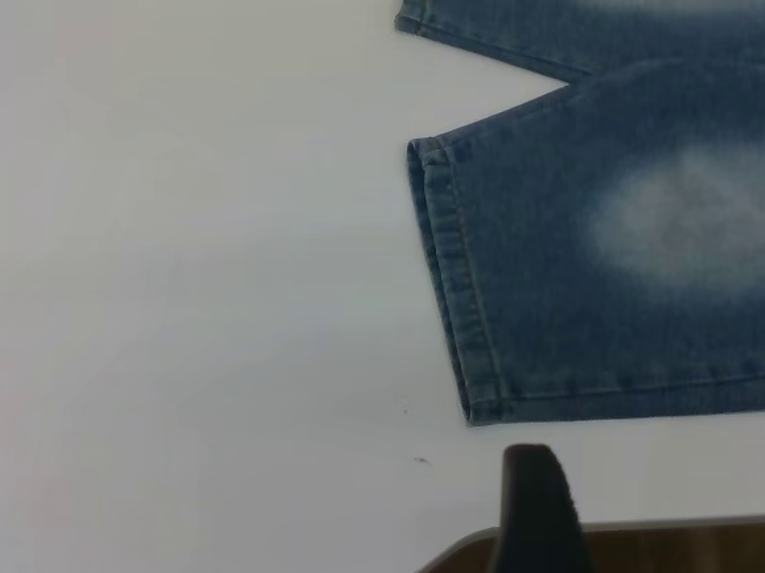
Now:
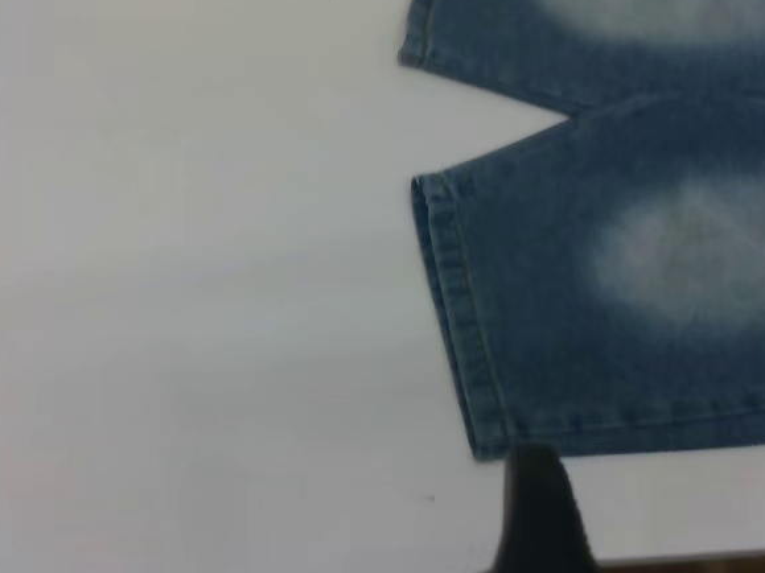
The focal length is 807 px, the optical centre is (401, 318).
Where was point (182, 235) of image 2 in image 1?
[175, 198]
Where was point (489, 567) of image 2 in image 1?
[481, 529]
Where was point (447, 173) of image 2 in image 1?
[443, 137]
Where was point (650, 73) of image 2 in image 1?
[651, 40]
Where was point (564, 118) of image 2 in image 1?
[564, 84]
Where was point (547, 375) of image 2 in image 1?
[543, 339]
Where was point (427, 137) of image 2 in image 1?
[425, 103]
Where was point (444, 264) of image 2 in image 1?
[440, 228]
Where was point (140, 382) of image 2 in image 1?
[130, 342]
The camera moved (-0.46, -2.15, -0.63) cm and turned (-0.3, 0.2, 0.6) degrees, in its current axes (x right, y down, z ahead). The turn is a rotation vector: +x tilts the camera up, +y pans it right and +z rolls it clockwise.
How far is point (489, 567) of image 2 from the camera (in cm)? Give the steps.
Match in image 1: (481, 529)
Lens distortion: small
With the camera's turn undone = (481, 529) rotated by (0.3, -0.2, -0.6) degrees = (480, 524)
Disparity in y = 524 − 567 = -43 px
Pixels from centre = 524 − 318 = 206 px
Depth = (focal length × move down − pixels from centre × move ahead) ÷ disparity = (807 × (-2.15) − 206 × (-0.63)) ÷ (-43) = (-1735.05 − (-129.78)) ÷ (-43) = -1605.27 ÷ (-43) = 37.3 cm
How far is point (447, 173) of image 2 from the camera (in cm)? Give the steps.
Match in image 1: (443, 137)
Lens distortion: small
With the camera's turn undone = (443, 137) rotated by (0.3, -0.2, -0.6) degrees = (438, 132)
Disparity in y = 132 − 173 = -41 px
Pixels from centre = 132 − 318 = -186 px
Depth = (focal length × move down − pixels from centre × move ahead) ÷ disparity = (807 × (-2.15) − (-186) × (-0.63)) ÷ (-41) = (-1735.05 − 117.18) ÷ (-41) = -1852.23 ÷ (-41) = 45.2 cm
